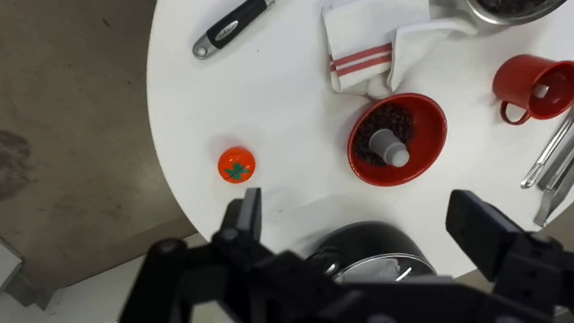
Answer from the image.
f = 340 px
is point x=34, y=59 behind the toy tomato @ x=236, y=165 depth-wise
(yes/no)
Yes
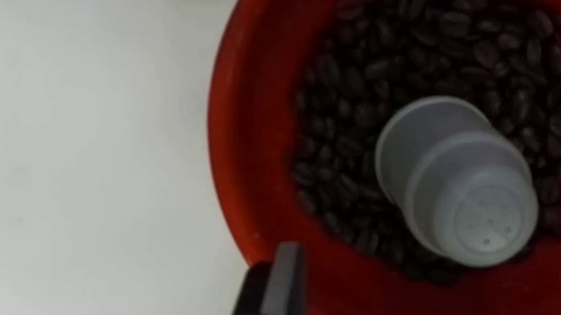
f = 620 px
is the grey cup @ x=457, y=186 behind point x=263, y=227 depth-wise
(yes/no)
No
